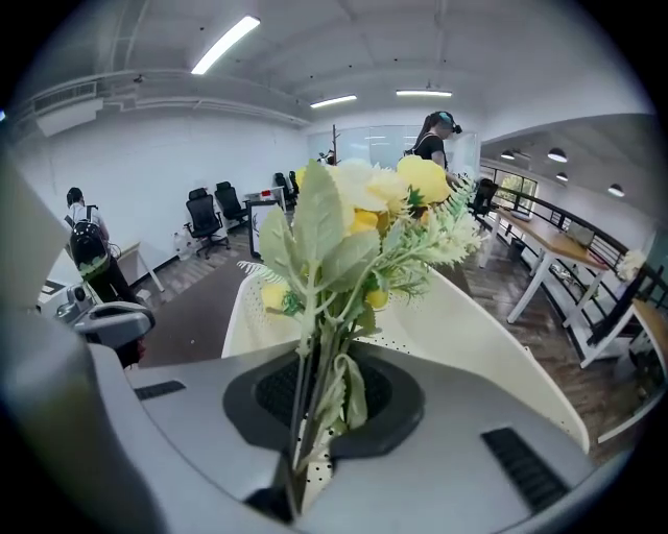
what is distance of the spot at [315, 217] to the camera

Around 80 millimetres

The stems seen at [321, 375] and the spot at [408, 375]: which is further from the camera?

The stems seen at [321, 375]

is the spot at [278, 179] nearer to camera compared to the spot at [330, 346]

No

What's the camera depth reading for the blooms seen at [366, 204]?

Around 85 millimetres

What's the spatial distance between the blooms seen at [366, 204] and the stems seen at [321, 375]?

Around 100 millimetres

